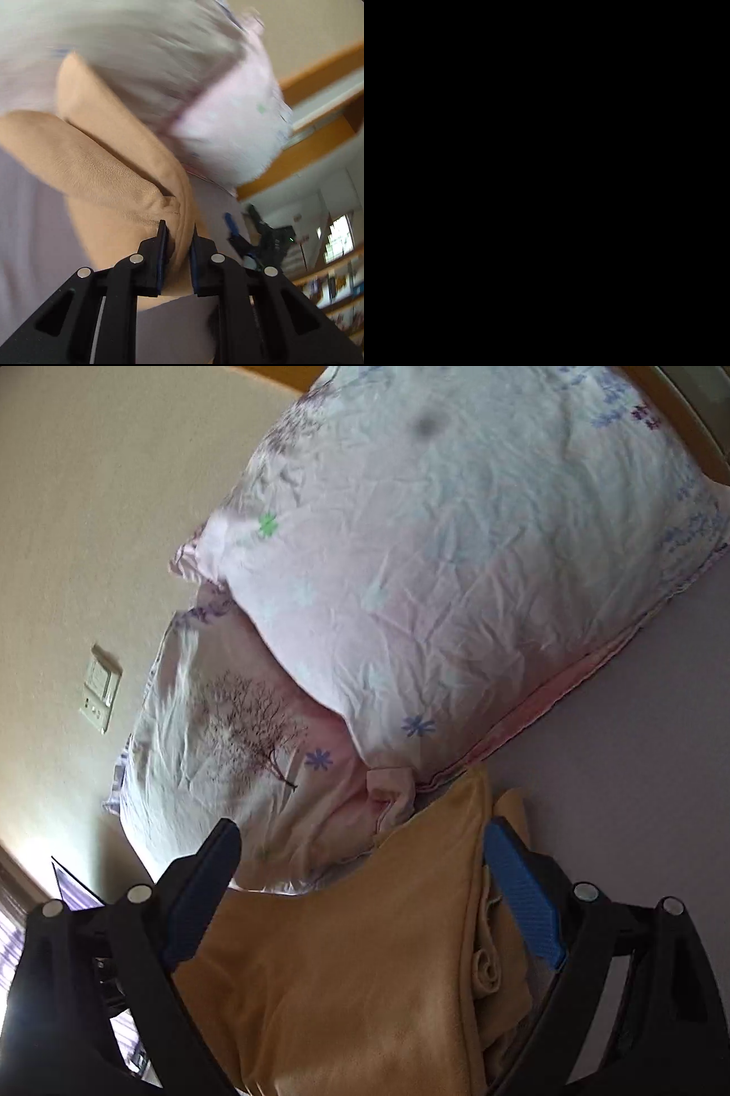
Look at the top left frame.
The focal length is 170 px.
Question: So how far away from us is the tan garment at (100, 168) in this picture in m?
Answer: The z-distance from the camera to the tan garment at (100, 168) is 0.120 m.

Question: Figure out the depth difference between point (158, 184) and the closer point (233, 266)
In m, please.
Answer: The depth of point (158, 184) exceeds that of point (233, 266) by 0.048 m.

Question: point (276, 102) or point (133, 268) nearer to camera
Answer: From the camera's viewpoint, the closer of point (276, 102) and point (133, 268) is point (133, 268).

